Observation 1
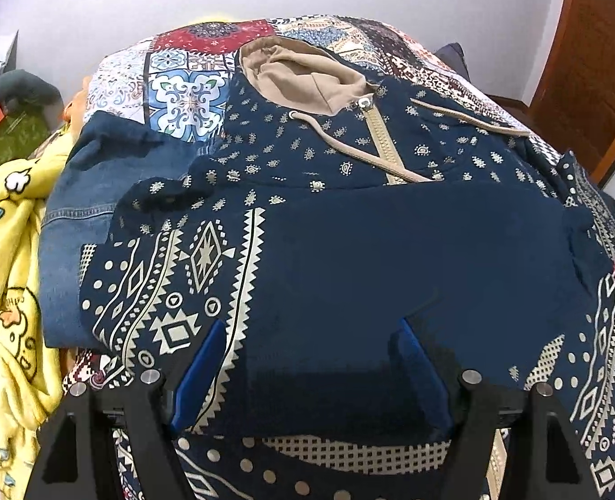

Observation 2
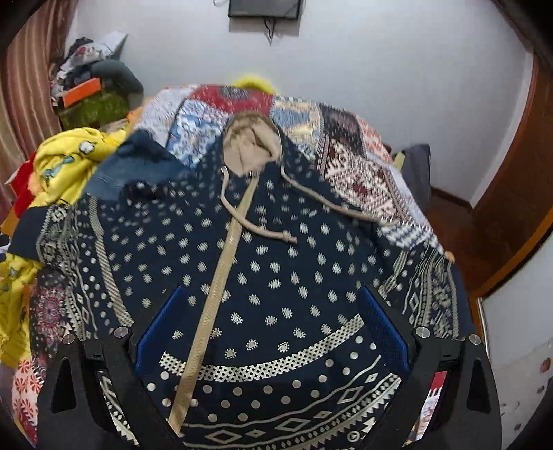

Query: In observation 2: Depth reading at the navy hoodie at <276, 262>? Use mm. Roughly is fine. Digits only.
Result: 221
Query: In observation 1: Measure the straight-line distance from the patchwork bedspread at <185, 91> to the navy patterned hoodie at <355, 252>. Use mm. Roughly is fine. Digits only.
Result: 350
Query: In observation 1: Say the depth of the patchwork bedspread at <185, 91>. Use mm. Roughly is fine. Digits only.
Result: 321
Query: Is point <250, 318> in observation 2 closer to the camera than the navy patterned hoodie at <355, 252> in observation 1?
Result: Nope
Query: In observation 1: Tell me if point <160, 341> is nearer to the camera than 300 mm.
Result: Yep
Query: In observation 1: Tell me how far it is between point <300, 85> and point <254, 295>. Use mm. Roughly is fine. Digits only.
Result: 230
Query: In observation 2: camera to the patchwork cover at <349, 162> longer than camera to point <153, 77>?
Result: Nope
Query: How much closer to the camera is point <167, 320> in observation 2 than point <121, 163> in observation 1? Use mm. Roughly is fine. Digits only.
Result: 181
